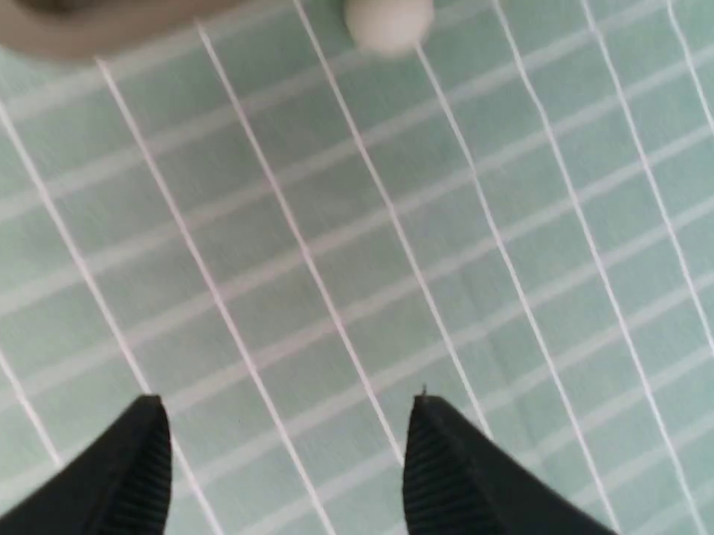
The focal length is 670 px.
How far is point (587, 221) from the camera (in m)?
0.352
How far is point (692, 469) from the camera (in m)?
0.374
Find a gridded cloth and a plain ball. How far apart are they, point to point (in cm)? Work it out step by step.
Gridded cloth: at (249, 221), depth ≈ 31.5 cm
Plain ball: at (388, 23), depth ≈ 30.8 cm
Offset across the image ≈ 11.0 cm
Depth offset = 31.5 - 30.8 = 0.7 cm
Straight-line distance = sqrt(offset across the image^2 + depth offset^2) = sqrt(11.0^2 + 0.7^2) = 11.0 cm
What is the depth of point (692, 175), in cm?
36.4
